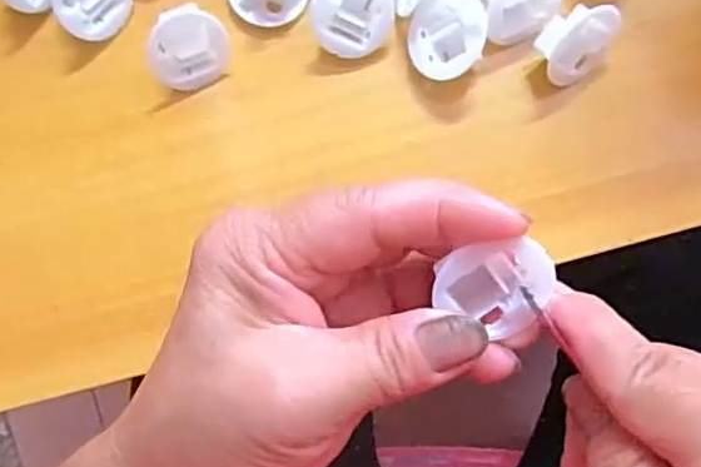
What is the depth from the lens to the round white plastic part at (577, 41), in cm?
29.0
